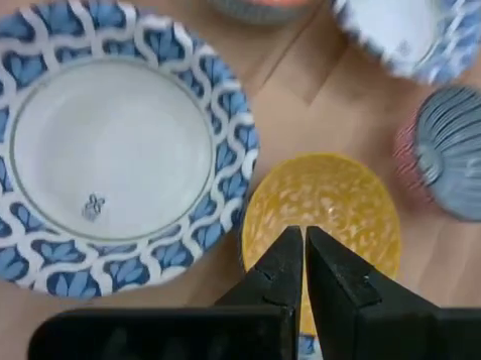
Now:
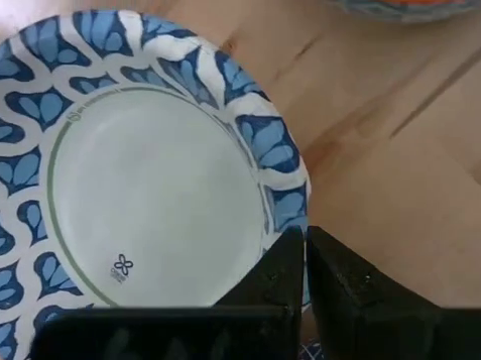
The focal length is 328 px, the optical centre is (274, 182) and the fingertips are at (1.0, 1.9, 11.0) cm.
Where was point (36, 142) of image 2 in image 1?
[8, 102]
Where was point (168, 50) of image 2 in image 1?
[156, 23]
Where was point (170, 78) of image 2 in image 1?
[147, 47]
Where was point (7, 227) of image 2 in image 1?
out of view
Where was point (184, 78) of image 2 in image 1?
[160, 45]
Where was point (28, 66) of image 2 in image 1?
[34, 29]
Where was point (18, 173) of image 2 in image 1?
out of view
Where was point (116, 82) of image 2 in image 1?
[91, 54]
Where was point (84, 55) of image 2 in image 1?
[82, 27]
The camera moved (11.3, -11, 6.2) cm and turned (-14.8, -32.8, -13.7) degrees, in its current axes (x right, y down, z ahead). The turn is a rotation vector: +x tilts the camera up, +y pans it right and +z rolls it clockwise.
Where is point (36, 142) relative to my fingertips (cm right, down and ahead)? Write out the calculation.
Match in image 1: (8, 102)
Lens distortion: small
Corrected for the turn = (8, 102) rotated by (14.8, 32.8, 13.7) degrees = (256, -2)
Parallax in x = 256 - 36 = 220 px
Pixels from centre = 256 - 274 = -18 px
Depth = (focal length * move right - pixels from centre * move ahead) / parallax = (328 * 11.3 - (-18) * 6.2) / 220 = (3706.4 - (-111.6)) / 220 = 3818 / 220 = 17.4 cm
Right of the camera: about -12.8 cm
Down from the camera: about -2.2 cm
From the fingertips = (right, down, depth) - fingertips = (-12.8, -2.2, 17.4) - (1.0, 1.9, 11.0) = (-13.8, -4.1, 6.4) cm
Between the fingers? no
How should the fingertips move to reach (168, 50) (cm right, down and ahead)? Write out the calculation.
Match in image 1: (156, 23)
Lens distortion: small
Corrected for the turn = (156, 23) rotated by (14.8, 32.8, 13.7) degrees = (406, -104)
Parallax in x = 406 - 168 = 238 px
Pixels from centre = 406 - 274 = 132 px
Depth = (focal length * move right - pixels from centre * move ahead) / parallax = (328 * 11.3 - 132 * 6.2) / 238 = (3706.4 - 818.4) / 238 = 2888 / 238 = 12.1 cm
Right of the camera = (x - centre x) * depth / focal length = (168 - 274) * 12.1 / 328 = -3.9 cm
Down from the camera = (y - centre y) * depth / focal length = (50 - 182) * 12.1 / 328 = -4.9 cm
From the fingertips = (right, down, depth) - fingertips = (-3.9, -4.9, 12.1) - (1.0, 1.9, 11.0) = (-4.9, -6.8, 1.1) cm
Between the fingers? no
